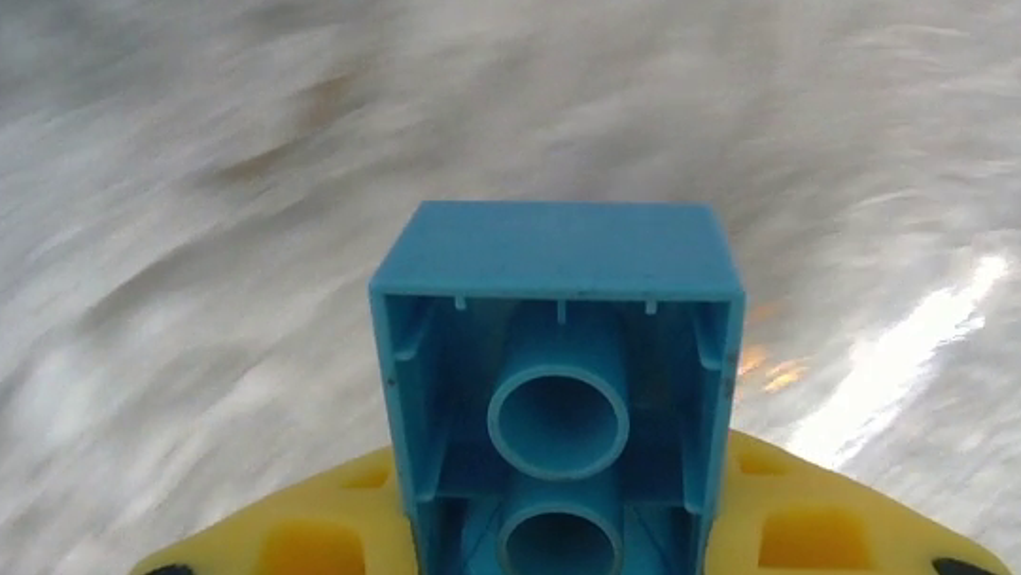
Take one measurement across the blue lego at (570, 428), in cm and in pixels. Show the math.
Real size ≈ 2.9 cm
Opposite edges: (392, 428), (726, 428)
Size in the image = 726 − 392 = 334 px
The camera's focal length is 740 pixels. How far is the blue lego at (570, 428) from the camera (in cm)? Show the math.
Distance from the camera = focal length × real size ÷ size in the image = 740 × 2.9 ÷ 334 = 6.4 cm
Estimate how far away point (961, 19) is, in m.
0.103
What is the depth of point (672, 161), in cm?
11.4
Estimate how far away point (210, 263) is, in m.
0.131
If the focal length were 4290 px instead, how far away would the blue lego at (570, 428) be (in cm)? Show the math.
Distance from the camera = focal length × real size ÷ size in the image = 4290 × 2.9 ÷ 334 = 37.2 cm
